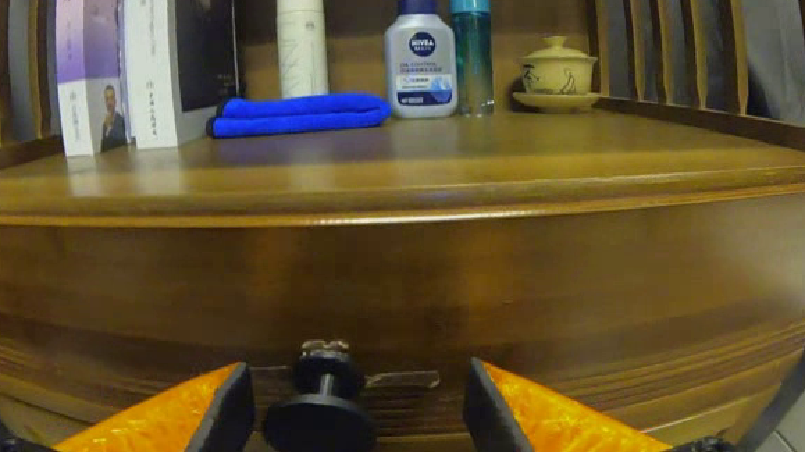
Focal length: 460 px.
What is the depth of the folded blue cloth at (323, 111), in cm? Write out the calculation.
Actual span ~ 13.2 cm
Edge pixels: (213, 119), (388, 107)
Apparent span = sqrt((388 - 213)**2 + (119 - 107)**2) = 175 px
Depth = focal length * actual span / apparent span = 460 * 13.2 / 175 = 34.7 cm
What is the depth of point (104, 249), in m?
0.154
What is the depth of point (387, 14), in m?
0.452
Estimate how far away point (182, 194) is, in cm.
15.8
